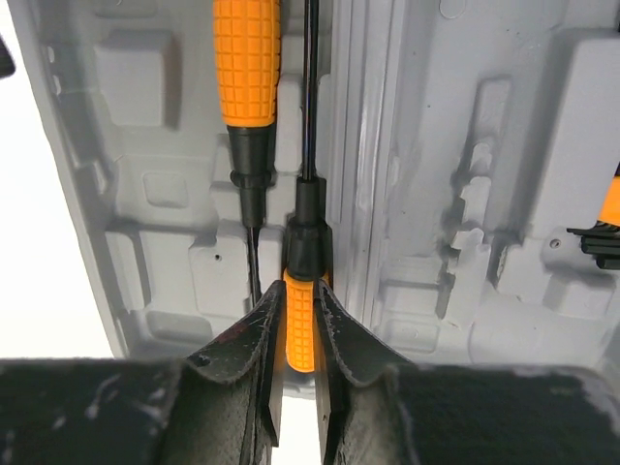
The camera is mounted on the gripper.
(1) What's the z-distance of pixel (x=387, y=44) from the camera? Measure in cm.
Solution: 12.0 cm
(2) Give me the range from the camera to pixel (x=215, y=131). Measure in cm.
Solution: 15.3 cm
(3) Depth to pixel (x=229, y=78), please. Measure in cm.
Solution: 12.8 cm
(4) Where along the depth axis is pixel (x=470, y=95), counting from the camera? Measure in cm.
Solution: 12.6 cm
(5) Between pixel (x=215, y=131) and pixel (x=229, y=78), how far is it? Measure in cm.
Solution: 2.9 cm
(6) Which has more distance from the camera: pixel (x=441, y=327) or pixel (x=597, y=154)?
Solution: pixel (x=441, y=327)
(7) Does pixel (x=436, y=233) lie beyond 19 cm of the camera?
Solution: no
(8) What's the as-the-crow-flies distance from pixel (x=470, y=95) to pixel (x=436, y=233)? Measure in cm.
Solution: 5.3 cm
